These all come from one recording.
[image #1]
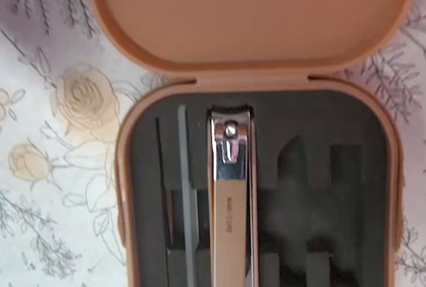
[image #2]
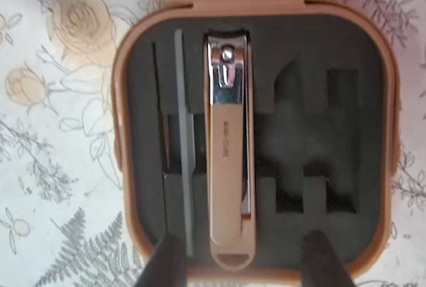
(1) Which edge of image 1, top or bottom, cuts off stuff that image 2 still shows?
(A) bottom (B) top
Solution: (A) bottom
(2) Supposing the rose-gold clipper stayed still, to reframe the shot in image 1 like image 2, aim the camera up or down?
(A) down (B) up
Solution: (A) down
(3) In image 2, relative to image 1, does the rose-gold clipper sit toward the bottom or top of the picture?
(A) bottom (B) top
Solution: (B) top
